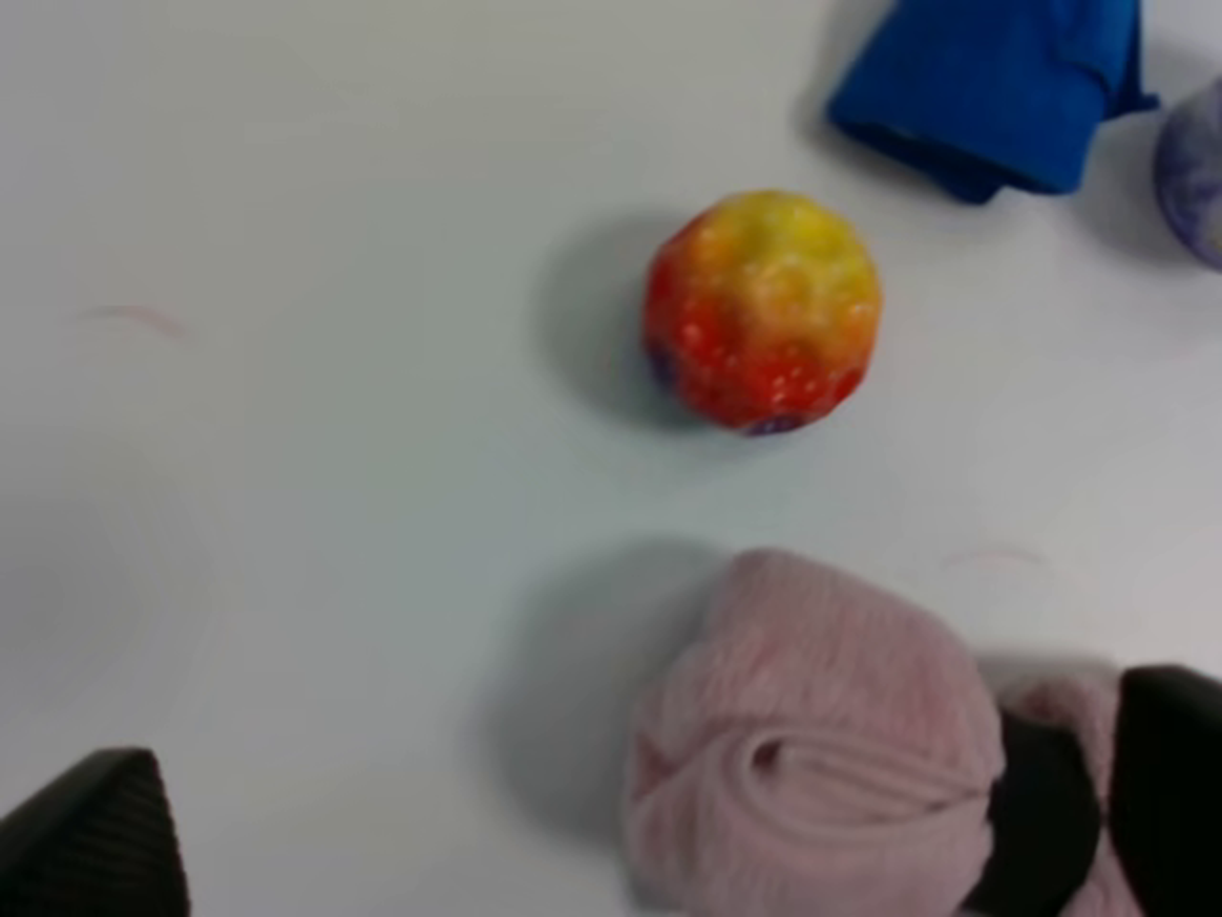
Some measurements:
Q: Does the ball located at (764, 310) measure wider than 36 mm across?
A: yes
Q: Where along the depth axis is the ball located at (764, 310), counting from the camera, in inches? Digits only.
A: 12.5
